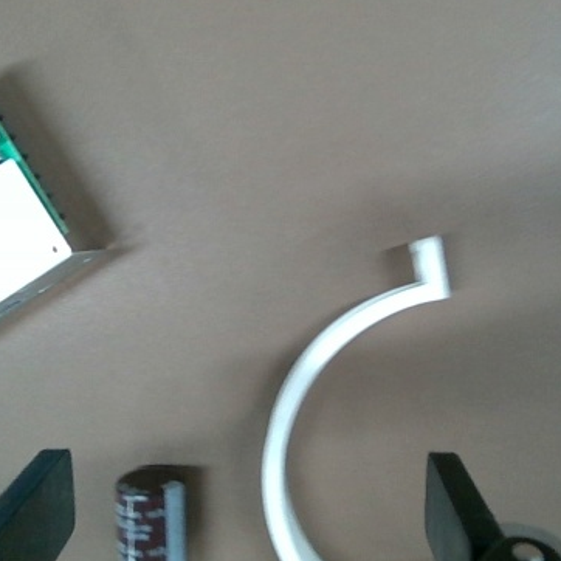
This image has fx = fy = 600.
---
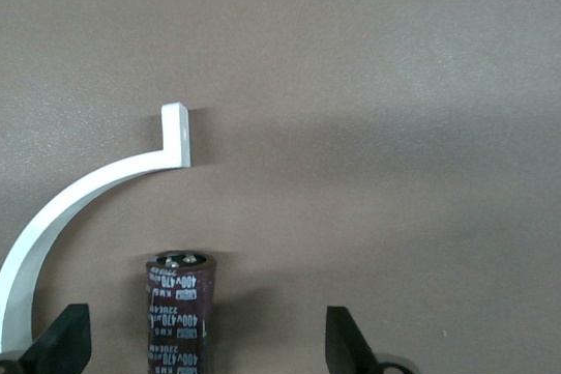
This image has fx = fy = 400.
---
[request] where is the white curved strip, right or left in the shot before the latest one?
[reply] right
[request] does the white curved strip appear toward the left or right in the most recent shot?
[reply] left
